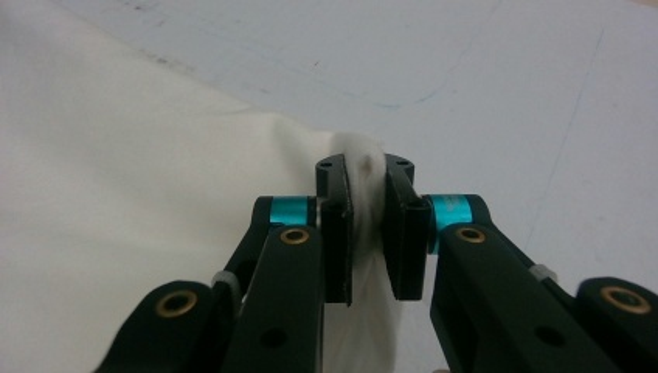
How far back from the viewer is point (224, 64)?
213 millimetres

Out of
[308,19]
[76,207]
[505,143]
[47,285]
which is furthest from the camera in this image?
[308,19]

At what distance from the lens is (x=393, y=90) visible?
197 millimetres

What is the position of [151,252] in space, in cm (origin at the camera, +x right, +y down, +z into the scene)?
(-7.7, 2.9, 14.6)

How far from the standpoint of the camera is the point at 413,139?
7.01 inches

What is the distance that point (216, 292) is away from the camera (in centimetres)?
6.1

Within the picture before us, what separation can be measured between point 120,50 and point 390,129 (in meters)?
0.184

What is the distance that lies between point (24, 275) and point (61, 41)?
6.69 inches

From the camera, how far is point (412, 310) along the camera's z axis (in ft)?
0.397

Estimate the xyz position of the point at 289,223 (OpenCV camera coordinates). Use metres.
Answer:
(-0.010, 0.010, 0.087)

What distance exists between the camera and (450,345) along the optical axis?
0.071 m

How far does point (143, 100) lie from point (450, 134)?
0.576 feet

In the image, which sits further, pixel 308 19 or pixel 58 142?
pixel 308 19

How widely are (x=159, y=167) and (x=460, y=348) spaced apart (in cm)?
16.2

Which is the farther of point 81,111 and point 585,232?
point 81,111

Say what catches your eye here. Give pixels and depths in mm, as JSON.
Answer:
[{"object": "shirt", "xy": [117, 204], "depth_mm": 160}]

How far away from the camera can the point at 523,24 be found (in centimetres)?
23.9

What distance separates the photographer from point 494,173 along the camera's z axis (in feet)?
0.552
